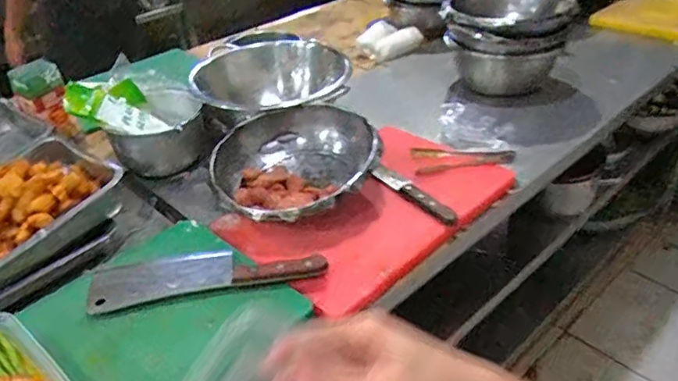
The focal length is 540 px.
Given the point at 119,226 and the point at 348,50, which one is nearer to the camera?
the point at 119,226

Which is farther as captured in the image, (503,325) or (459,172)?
(503,325)

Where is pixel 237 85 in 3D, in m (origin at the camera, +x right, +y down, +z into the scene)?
(-0.216, -0.224, 1.150)

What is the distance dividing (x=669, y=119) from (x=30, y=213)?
1767 millimetres

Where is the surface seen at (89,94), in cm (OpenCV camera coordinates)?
(-47.7, -18.3, 102.8)

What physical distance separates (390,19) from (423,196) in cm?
95.8

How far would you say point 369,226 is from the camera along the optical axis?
0.844 m

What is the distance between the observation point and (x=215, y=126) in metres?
1.159

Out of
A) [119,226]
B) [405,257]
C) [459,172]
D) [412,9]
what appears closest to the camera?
[405,257]

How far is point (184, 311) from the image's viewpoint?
0.722m

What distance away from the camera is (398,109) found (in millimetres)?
1395

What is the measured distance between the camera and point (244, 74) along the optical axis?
1.150 metres

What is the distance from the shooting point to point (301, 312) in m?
0.720

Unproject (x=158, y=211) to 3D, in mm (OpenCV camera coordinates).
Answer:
(-326, 39, 972)

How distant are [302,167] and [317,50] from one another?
33.5cm

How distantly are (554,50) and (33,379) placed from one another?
1.240 meters

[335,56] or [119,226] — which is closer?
[119,226]

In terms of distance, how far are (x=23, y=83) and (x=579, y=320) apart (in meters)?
1.795

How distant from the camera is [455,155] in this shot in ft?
3.292

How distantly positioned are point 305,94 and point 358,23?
2.133 ft

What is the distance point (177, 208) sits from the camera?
100.1cm

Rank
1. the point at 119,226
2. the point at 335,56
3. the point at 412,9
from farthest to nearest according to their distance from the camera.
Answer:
the point at 412,9
the point at 335,56
the point at 119,226

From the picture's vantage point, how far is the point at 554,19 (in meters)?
1.154
